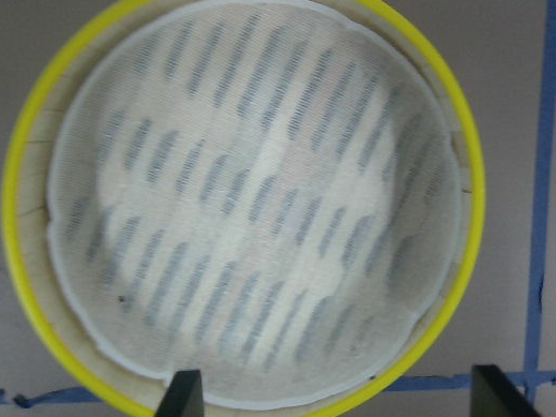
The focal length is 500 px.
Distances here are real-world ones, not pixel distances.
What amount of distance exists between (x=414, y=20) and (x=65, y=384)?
29.1cm

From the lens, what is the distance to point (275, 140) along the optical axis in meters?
0.258

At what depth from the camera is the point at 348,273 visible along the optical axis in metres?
0.271

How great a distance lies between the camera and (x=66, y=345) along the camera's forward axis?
234 mm

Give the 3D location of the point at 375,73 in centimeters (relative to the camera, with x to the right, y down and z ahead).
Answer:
(5.1, -7.1, 25.5)

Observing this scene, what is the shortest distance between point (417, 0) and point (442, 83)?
6.6cm

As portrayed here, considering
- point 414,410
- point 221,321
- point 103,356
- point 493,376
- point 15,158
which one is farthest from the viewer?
point 414,410

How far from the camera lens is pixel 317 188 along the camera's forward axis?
10.38 inches

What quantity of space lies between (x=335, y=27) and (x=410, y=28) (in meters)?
0.038

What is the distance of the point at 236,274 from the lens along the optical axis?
26.6 centimetres

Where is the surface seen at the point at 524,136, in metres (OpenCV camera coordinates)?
(0.146, -0.043, 0.286)

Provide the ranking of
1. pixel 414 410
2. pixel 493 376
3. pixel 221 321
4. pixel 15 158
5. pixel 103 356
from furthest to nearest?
pixel 414 410, pixel 221 321, pixel 103 356, pixel 15 158, pixel 493 376

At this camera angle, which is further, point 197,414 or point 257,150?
point 257,150

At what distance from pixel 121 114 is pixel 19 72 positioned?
6.8 centimetres

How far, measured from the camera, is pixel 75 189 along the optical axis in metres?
0.250

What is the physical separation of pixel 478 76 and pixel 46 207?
0.242 meters

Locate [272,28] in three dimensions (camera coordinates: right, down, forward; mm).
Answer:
(-3, -92, 250)

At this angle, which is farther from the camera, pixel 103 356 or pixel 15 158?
pixel 103 356

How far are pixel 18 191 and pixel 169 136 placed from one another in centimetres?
7.3

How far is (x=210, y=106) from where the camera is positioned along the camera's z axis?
25.3cm

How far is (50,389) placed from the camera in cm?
29.7

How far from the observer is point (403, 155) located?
0.263 meters

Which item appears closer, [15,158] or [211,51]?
[15,158]
